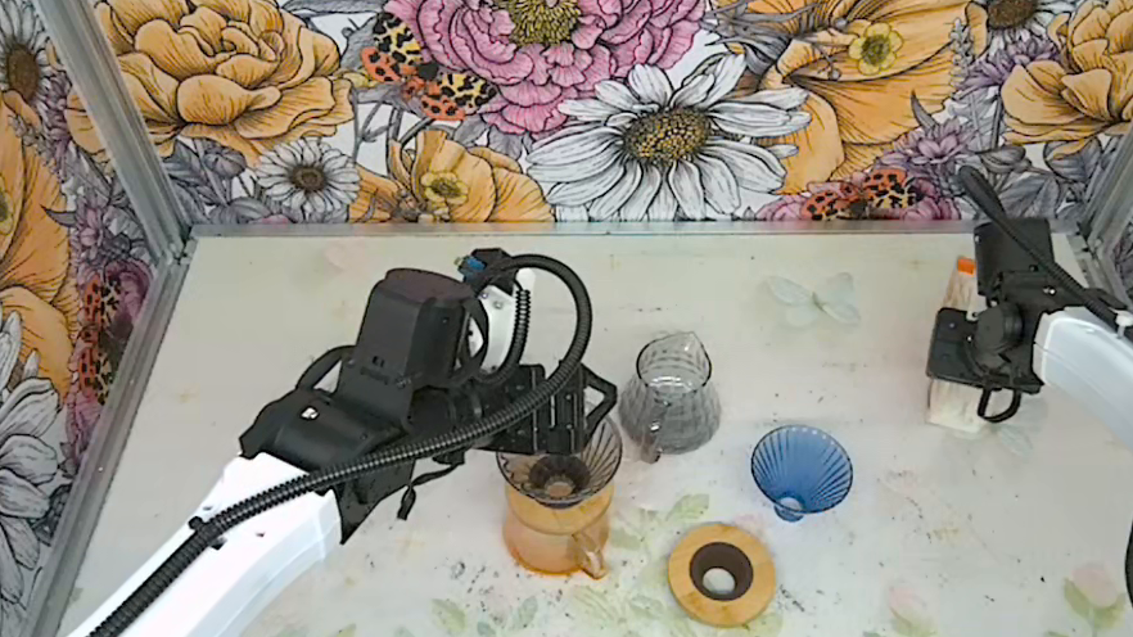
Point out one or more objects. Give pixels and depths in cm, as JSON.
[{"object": "blue glass dripper", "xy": [799, 470], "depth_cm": 97.5}, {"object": "orange glass carafe", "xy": [541, 538], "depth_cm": 89.4}, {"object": "right wooden dripper ring", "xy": [722, 614], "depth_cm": 89.2}, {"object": "grey glass pitcher", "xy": [682, 411], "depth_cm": 98.9}]
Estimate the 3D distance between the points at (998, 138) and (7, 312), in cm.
110.2
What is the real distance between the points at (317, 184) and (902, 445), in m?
0.77
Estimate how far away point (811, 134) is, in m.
1.18
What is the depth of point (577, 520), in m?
0.88
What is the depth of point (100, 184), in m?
1.12
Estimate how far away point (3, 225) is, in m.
0.93
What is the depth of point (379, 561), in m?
0.95
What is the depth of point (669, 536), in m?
0.97
